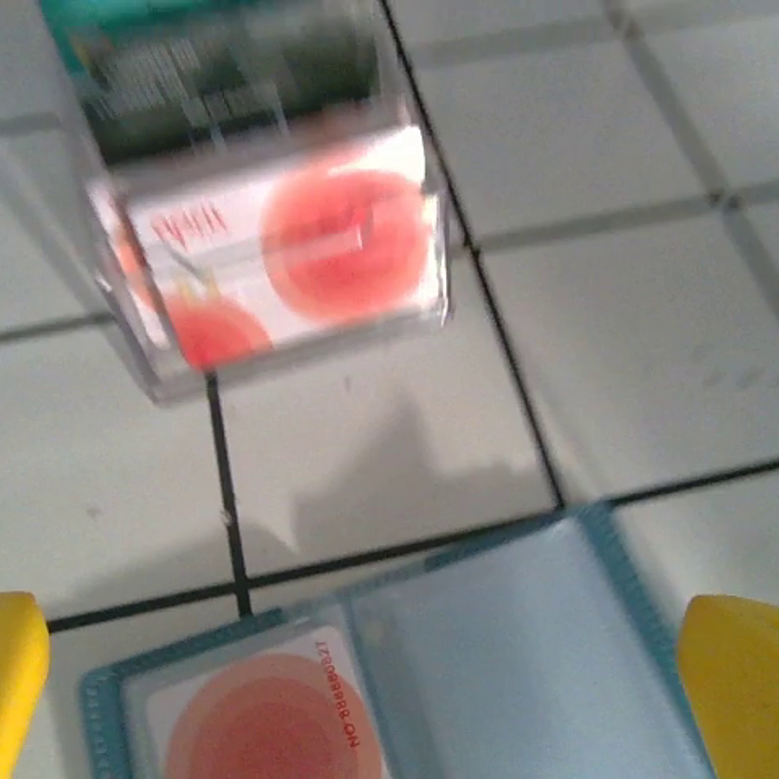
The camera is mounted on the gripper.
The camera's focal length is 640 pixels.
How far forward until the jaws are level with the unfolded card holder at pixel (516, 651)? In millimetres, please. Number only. 57
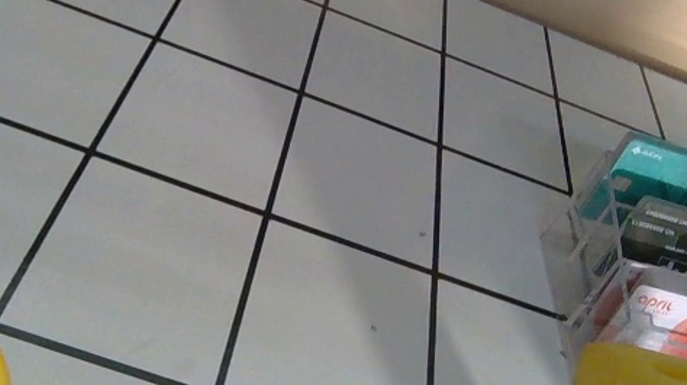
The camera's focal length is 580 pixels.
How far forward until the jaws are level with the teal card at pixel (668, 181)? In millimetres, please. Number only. 218
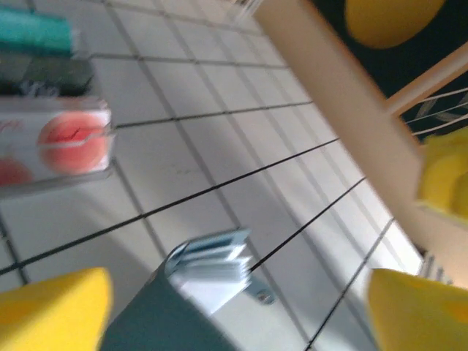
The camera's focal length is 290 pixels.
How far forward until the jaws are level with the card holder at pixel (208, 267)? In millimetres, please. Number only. 66
